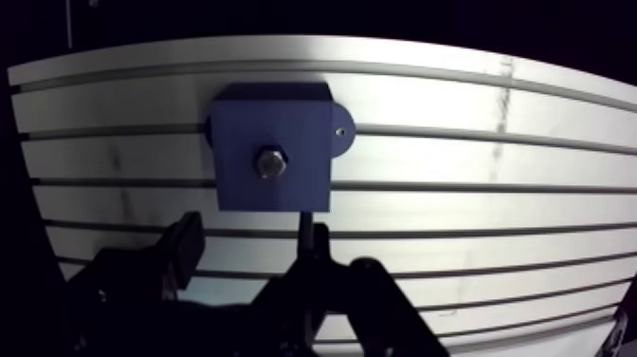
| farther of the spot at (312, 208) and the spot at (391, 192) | The spot at (391, 192). |
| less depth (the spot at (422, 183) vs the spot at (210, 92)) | The spot at (210, 92). |
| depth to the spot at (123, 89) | 26.8 cm. |
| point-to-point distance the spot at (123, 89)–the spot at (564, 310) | 58.3 cm. |
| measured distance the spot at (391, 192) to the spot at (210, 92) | 17.3 cm. |
